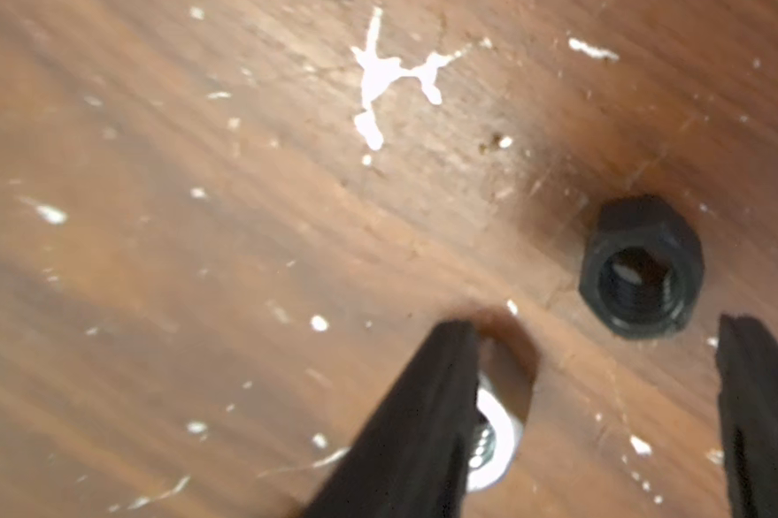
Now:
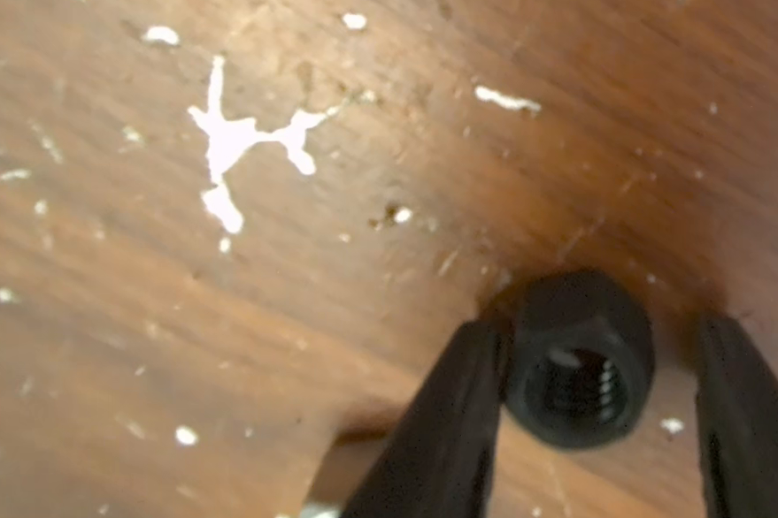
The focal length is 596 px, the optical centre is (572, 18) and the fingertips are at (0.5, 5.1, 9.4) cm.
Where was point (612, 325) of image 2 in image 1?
[672, 231]
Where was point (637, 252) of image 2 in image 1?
[692, 183]
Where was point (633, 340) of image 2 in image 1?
[688, 247]
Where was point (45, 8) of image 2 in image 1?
out of view
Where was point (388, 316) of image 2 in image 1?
[487, 227]
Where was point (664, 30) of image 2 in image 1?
out of view
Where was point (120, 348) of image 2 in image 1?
[278, 243]
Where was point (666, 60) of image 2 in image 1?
[720, 22]
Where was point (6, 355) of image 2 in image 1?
[192, 244]
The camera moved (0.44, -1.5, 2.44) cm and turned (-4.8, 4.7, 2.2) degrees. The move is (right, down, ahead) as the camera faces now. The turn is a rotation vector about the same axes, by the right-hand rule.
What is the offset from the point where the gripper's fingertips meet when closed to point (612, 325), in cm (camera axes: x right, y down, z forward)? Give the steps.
Match in image 1: (672, 231)
Lens distortion: small
Without the rotation = (672, 231) rotated by (4.8, -4.7, -2.2) degrees = (627, 171)
Parallax in y = 171 − 325 = -154 px
Pixels from centre = 171 − 18 = 153 px
Depth = (focal length × move down − pixels from centre × move ahead) / parallax = (596 × (-1.5) − 153 × 2.44) / (-154) = (-894 − 373.32) / (-154) = -1267.32 / (-154) = 8.2 cm
Right of the camera ≈ 0.5 cm
Down from the camera ≈ 4.0 cm
Offset = (right, down, depth) − fingertips = (0.5, 4.0, 8.2) − (0.5, 5.1, 9.4) = (0.0, -1.1, -1.2) cm
Between the fingers? maybe
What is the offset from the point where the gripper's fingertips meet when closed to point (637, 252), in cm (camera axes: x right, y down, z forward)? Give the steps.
Match in image 1: (692, 183)
Lens distortion: small
Without the rotation = (692, 183) rotated by (4.8, -4.7, -2.2) degrees = (645, 125)
Parallax in y = 125 − 252 = -127 px
Pixels from centre = 125 − 18 = 107 px
Depth = (focal length × move down − pixels from centre × move ahead) / parallax = (596 × (-1.5) − 107 × 2.44) / (-127) = (-894 − 261.08) / (-127) = -1155.08 / (-127) = 9.1 cm
Right of the camera ≈ 1.0 cm
Down from the camera ≈ 3.3 cm
Offset = (right, down, depth) − fingertips = (1.0, 3.3, 9.1) − (0.5, 5.1, 9.4) = (0.5, -1.8, -0.3) cm
Between the fingers? maybe
